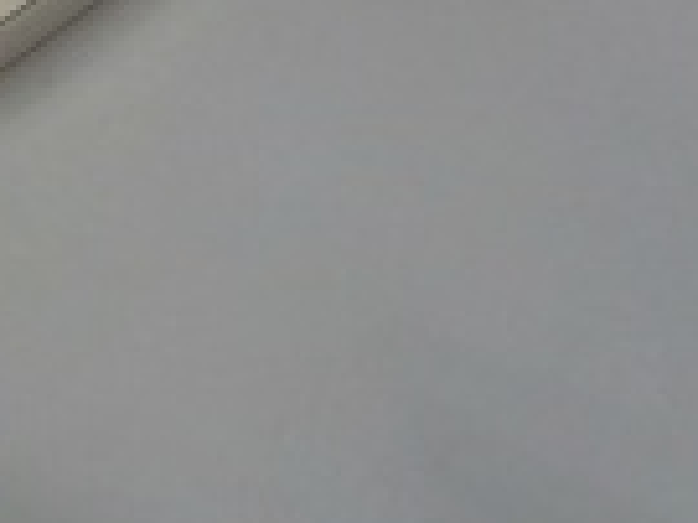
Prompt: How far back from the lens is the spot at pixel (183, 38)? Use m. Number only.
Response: 0.288

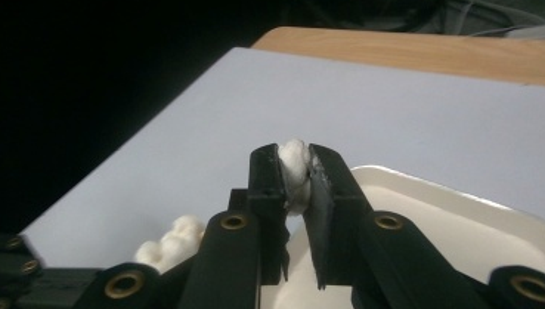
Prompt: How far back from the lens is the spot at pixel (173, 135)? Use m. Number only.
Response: 0.425

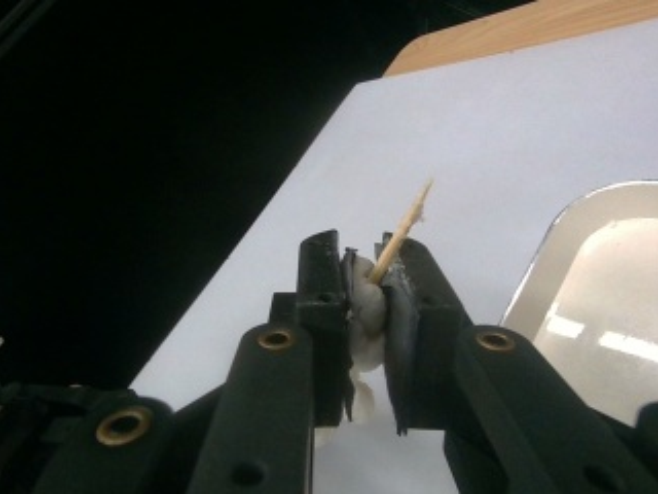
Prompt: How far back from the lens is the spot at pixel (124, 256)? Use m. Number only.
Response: 0.862

